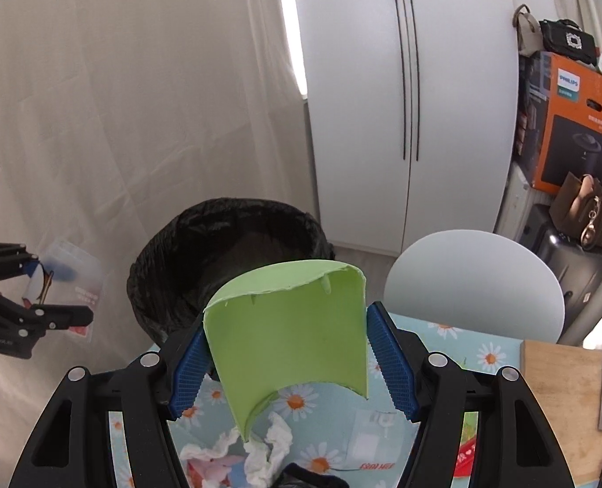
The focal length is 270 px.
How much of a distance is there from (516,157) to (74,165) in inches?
60.33

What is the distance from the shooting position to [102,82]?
1.239ft

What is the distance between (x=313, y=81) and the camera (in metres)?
1.116

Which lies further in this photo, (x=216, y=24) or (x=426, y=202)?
(x=426, y=202)

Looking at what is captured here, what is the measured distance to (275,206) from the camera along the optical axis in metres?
0.376

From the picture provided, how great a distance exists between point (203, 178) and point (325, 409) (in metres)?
0.659

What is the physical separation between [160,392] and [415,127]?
4.137 ft

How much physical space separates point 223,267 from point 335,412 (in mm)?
290

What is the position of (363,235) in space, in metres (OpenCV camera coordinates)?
(0.364, -0.049, 1.543)

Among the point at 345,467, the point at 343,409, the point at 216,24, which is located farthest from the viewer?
the point at 216,24

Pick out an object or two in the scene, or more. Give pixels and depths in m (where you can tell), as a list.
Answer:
- green cup [291,329]
- white chair [472,285]: 0.433 m
- cutting board [564,395]
- bin [230,245]: 0.437 m

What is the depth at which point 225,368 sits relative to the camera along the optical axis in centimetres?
10.1

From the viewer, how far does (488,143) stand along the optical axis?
924 millimetres

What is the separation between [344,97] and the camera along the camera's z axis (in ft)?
3.624

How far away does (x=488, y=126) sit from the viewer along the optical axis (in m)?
0.882

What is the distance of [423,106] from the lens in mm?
974

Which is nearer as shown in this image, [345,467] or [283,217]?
[345,467]

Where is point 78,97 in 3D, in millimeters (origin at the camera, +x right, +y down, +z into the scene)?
(-440, -292, 341)
